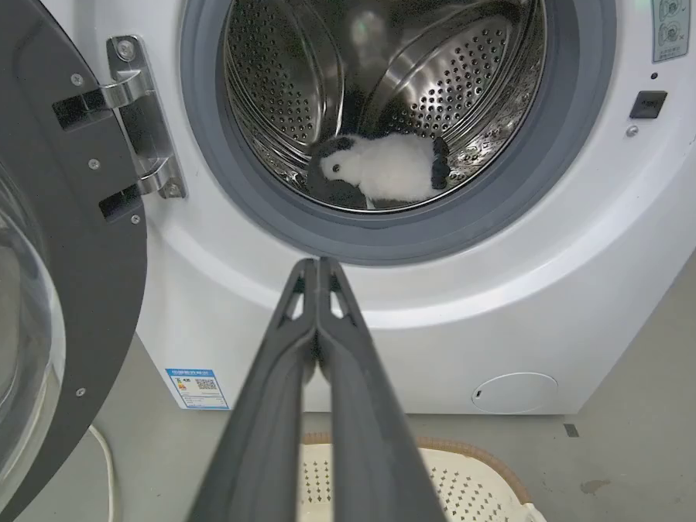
The 3D distance between pixel (210, 200) and pixel (73, 56) comes to 16.2cm.
Measured from the camera, pixel (560, 187) is 35.5cm away.
A string stretched from pixel (511, 394) to pixel (568, 485) would measure 14.6cm.
Judging by eye, pixel (150, 82) is 28.6cm from the camera.
Pixel (210, 200) lies at roughly 36.4cm from the camera.
Looking through the camera, pixel (568, 485) is about 53.9cm away.
